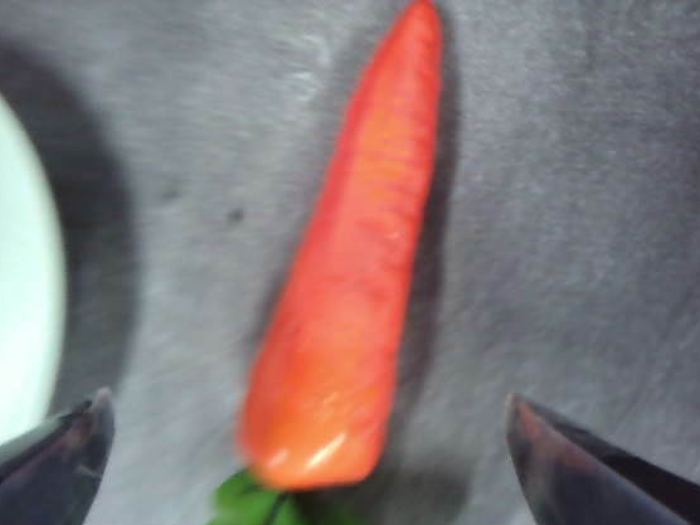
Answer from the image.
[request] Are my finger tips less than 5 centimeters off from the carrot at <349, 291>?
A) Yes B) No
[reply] A
